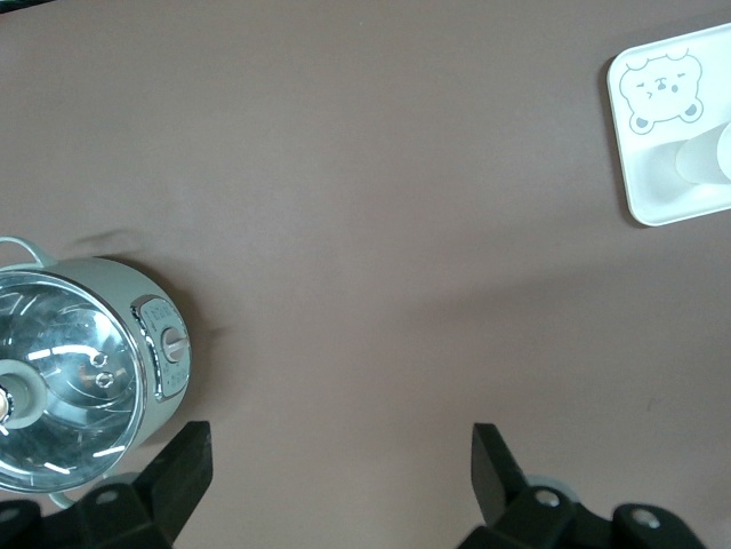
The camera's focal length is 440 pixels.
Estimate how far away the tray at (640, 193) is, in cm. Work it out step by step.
Actual span ≈ 22.3 cm
Edges: (666, 39), (695, 216)
Apparent span = sqrt((695 - 666)^2 + (216 - 39)^2) = 179 px
Distance from the camera = focal length * actual span / apparent span = 440 * 22.3 / 179 = 54.8 cm
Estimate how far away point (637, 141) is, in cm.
55.8
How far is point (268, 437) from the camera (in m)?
0.606
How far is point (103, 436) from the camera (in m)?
0.520
